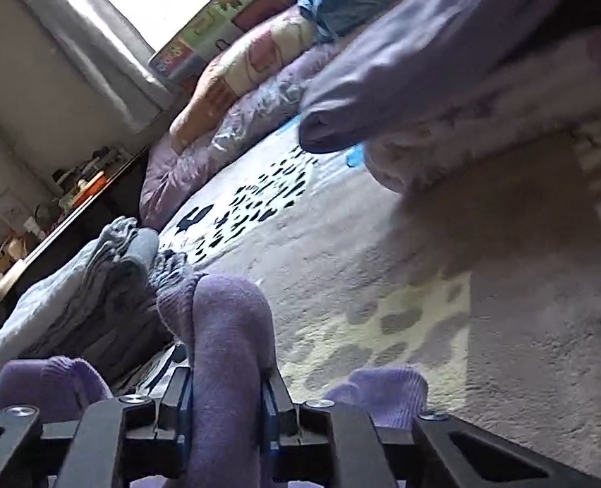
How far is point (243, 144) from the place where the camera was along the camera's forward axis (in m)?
1.284

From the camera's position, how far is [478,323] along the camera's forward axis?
24.2 centimetres

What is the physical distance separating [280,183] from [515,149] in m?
0.441

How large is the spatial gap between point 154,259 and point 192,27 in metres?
1.280

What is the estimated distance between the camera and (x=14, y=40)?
5.926 ft

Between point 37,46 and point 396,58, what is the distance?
1945mm

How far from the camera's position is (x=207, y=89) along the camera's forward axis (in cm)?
138.8

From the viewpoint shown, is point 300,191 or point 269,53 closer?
point 300,191

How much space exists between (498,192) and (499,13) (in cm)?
11.1

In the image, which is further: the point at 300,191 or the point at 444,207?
the point at 300,191

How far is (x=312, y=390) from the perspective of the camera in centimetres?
29.8

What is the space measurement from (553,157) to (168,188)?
1.287 m

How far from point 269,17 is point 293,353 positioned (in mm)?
1456

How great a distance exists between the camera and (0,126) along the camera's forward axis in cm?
211.0

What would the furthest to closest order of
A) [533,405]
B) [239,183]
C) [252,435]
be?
[239,183] > [533,405] > [252,435]

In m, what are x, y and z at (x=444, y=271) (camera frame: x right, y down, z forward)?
(0.084, 0.016, 0.298)

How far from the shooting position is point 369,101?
1.151 feet

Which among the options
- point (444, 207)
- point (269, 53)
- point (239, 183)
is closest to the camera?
point (444, 207)

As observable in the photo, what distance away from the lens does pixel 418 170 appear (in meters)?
0.382

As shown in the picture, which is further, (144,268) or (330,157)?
(330,157)

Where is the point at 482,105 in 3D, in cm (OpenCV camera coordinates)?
(12.4, -9.2, 33.0)

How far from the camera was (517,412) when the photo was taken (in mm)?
184

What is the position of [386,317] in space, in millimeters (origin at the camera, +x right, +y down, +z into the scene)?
(51, 43, 305)
